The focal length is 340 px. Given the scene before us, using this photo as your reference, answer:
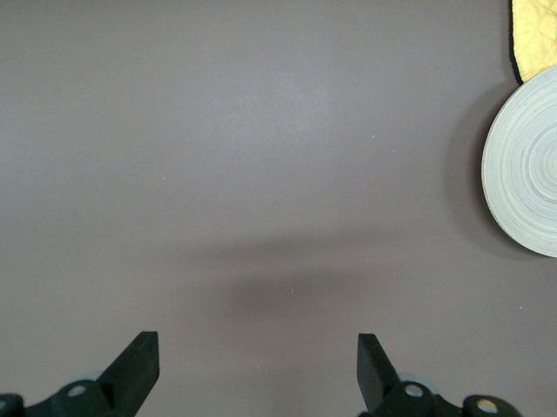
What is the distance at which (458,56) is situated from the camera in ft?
1.687

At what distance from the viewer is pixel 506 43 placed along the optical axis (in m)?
0.511

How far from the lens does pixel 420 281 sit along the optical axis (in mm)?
563

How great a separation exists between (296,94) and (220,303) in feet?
1.195

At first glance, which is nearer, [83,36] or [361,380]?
[361,380]

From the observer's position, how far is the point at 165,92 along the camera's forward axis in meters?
0.523

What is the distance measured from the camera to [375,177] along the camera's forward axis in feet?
1.771

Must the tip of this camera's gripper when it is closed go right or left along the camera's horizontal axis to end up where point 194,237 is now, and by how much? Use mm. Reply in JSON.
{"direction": "left", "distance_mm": 132}

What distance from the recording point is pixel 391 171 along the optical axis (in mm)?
539

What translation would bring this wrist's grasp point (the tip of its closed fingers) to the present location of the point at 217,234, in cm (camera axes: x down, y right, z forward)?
(-2.6, -9.5, 39.0)

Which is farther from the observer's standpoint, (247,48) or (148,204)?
(148,204)

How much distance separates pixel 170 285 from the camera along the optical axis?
567 millimetres

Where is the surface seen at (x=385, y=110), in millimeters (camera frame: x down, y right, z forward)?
(-159, 164, 526)

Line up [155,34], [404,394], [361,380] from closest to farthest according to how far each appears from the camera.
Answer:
[404,394] < [361,380] < [155,34]

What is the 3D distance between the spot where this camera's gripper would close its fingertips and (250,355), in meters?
0.460

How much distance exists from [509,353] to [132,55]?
79.5cm

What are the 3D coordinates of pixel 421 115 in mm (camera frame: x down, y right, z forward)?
(-153, 220, 527)

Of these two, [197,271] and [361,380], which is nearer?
[361,380]

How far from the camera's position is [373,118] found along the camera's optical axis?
1.730 ft

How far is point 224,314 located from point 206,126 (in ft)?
1.025

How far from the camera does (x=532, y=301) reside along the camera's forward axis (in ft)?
1.858

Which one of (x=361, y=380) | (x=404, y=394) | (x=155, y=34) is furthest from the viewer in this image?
(x=155, y=34)

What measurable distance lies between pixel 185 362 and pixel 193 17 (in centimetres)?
56.6

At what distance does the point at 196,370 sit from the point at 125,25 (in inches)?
22.67

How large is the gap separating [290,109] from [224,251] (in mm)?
252

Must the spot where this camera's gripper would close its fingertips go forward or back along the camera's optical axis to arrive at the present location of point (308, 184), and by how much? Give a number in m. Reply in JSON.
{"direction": "forward", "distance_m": 0.378}

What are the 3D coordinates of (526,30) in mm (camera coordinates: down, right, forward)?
(-269, 364, 496)
